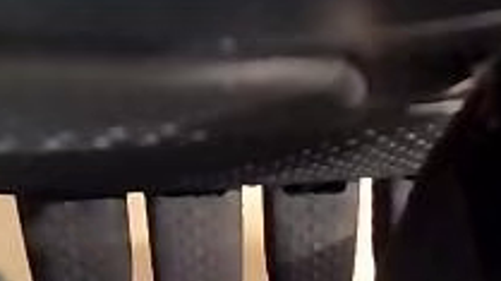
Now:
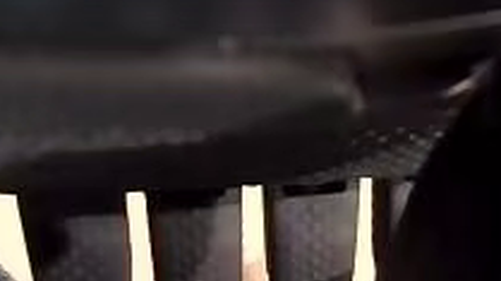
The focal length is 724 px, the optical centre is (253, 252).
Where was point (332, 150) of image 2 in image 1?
on the gripper
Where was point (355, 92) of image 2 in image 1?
on the gripper
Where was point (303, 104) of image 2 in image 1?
on the gripper
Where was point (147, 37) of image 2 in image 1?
on the gripper
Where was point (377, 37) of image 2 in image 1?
on the gripper
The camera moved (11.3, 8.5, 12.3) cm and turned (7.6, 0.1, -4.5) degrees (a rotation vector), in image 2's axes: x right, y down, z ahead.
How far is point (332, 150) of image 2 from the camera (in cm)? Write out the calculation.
Match in image 1: it moves with the camera, so can't triangulate
Estimated depth: about 8.9 cm
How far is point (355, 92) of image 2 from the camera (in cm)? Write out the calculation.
Match in image 1: it moves with the camera, so can't triangulate
Estimated depth: about 7.3 cm
